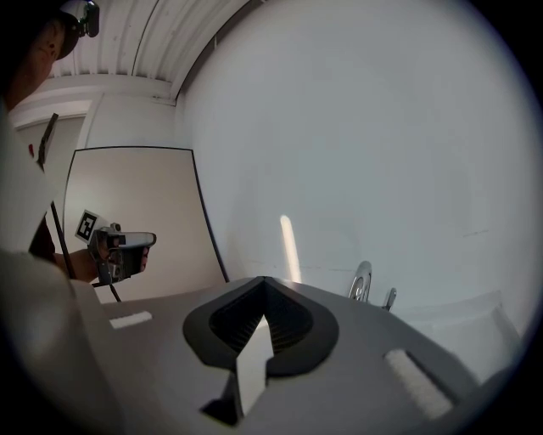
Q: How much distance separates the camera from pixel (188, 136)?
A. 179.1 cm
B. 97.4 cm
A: B
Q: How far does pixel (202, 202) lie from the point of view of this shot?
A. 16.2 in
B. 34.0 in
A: B
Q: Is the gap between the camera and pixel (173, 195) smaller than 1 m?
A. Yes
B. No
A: A
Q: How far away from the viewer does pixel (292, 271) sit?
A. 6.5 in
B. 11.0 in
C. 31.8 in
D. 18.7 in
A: D
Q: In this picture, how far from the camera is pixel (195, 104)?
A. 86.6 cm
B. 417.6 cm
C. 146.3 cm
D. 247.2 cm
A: A
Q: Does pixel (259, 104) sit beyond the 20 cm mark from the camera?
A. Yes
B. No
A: A
